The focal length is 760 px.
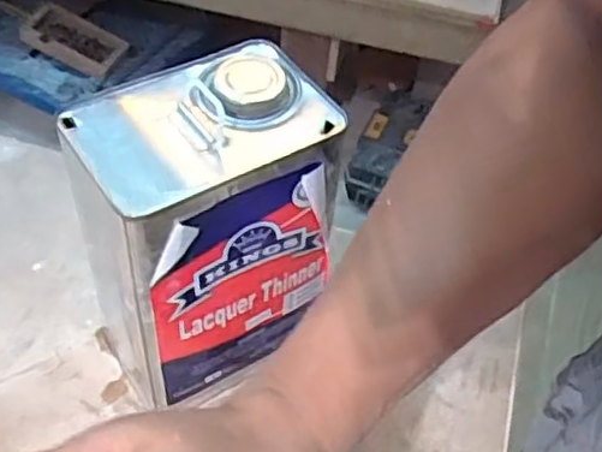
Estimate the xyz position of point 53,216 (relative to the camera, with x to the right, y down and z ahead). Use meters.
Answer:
(-0.231, -0.008, 0.715)

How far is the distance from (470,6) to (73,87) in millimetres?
887

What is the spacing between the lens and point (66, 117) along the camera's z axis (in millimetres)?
467

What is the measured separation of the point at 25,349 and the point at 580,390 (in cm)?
45.0

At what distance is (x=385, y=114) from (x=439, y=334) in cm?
154.7

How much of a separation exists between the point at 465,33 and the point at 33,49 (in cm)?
101.2

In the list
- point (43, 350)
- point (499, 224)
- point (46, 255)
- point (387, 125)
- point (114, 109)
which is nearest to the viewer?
point (499, 224)

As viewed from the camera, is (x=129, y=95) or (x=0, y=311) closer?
(x=129, y=95)

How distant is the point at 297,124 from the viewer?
0.479 metres

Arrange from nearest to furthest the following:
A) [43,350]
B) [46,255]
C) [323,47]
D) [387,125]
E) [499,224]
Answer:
[499,224] → [43,350] → [46,255] → [323,47] → [387,125]

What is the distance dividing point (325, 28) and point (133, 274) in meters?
1.103

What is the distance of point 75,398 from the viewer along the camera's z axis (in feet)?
1.987

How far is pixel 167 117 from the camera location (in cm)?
47.4

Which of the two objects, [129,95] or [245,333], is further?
[245,333]

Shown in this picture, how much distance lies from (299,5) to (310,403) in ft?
4.225

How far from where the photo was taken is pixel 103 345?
24.84 inches

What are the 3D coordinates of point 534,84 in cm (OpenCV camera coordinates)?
(9.4, -5.7, 30.3)

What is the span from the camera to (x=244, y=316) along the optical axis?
547mm

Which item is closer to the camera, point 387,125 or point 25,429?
point 25,429

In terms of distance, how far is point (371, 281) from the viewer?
0.270 metres

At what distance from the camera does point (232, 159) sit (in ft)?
1.485

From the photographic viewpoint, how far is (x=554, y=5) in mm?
310

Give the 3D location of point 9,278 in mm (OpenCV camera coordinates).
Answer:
(-255, 46, 672)
